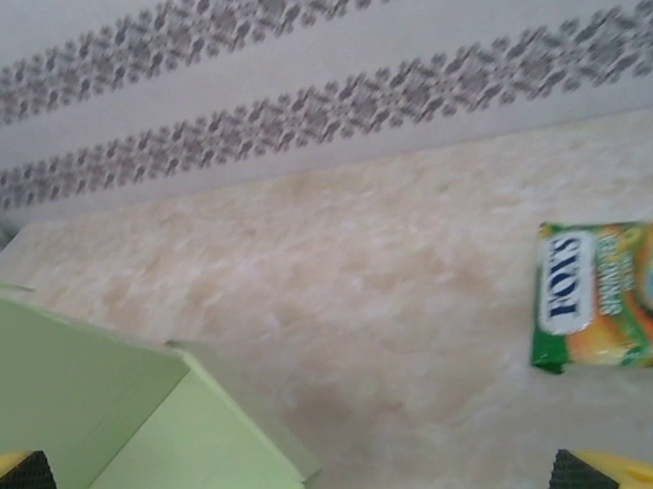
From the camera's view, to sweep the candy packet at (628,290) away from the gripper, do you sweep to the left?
no
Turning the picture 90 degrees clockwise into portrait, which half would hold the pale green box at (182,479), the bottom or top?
top
